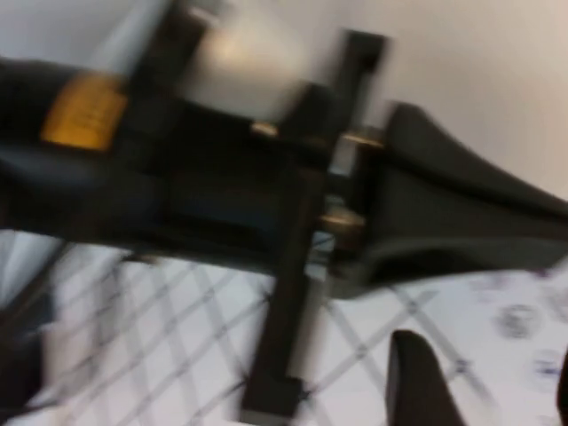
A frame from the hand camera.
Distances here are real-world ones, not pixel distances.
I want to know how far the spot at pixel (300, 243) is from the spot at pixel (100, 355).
39.1 centimetres
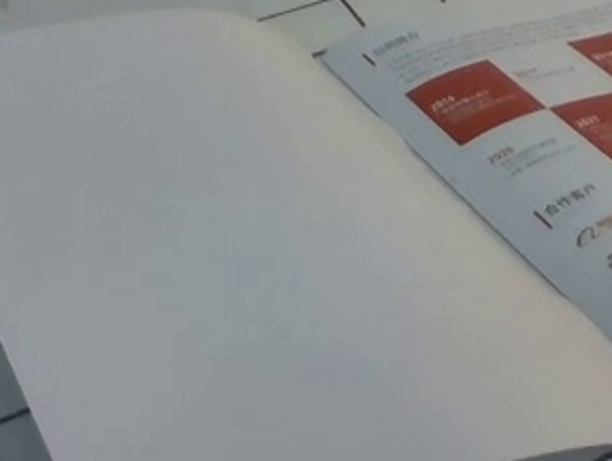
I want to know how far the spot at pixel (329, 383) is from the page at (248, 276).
6.1 centimetres
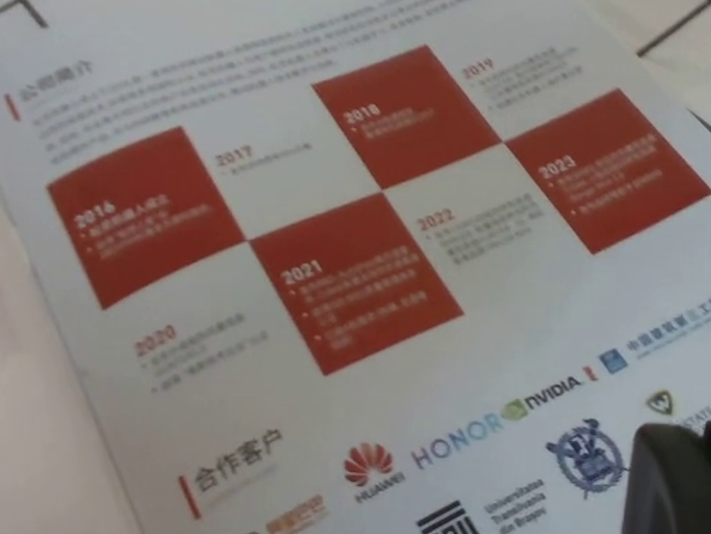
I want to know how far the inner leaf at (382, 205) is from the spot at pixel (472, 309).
4.9 centimetres
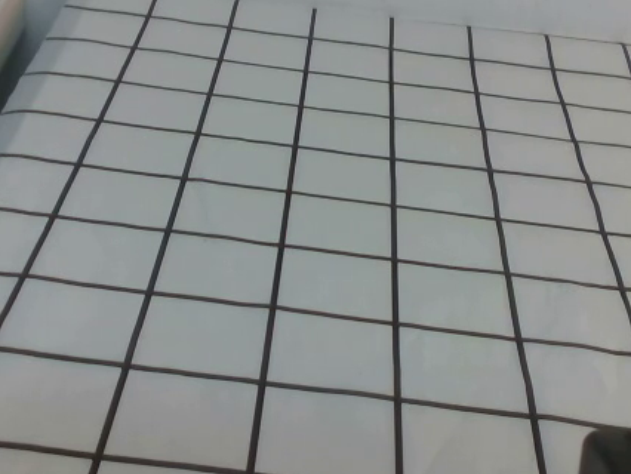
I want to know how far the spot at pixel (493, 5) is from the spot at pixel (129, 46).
24.0 centimetres
